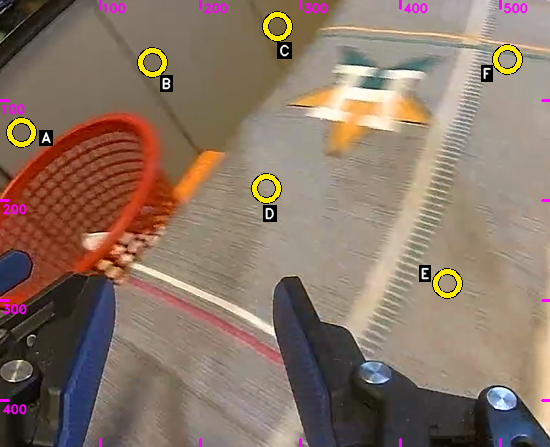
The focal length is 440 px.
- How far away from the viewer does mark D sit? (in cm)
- 26.5 cm
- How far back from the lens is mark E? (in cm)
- 19.4 cm
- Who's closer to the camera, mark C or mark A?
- Mark A
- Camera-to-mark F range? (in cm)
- 25.6 cm
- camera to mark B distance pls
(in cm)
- 89.7 cm
